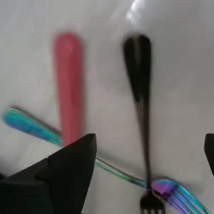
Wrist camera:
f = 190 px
Q: need to line the fingers up with the red-handled fork at (68, 83), which way, left or right?
A: Left.
Q: How far forward of the tool tip is the red-handled fork at (68, 83), along the tool axis?
A: 7.7 centimeters.
